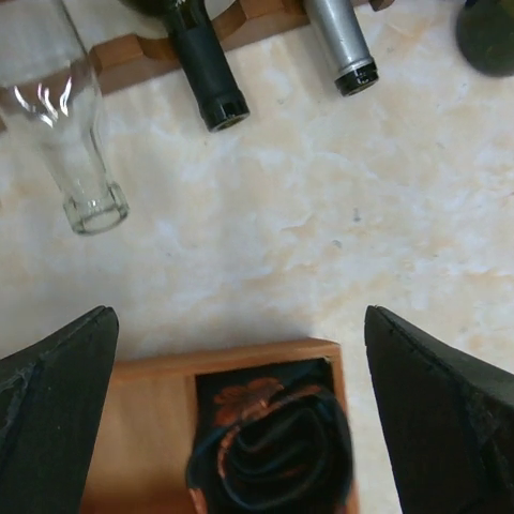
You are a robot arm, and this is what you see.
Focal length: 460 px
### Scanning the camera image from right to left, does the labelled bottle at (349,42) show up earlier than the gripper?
yes

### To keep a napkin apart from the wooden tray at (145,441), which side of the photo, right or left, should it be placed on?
right

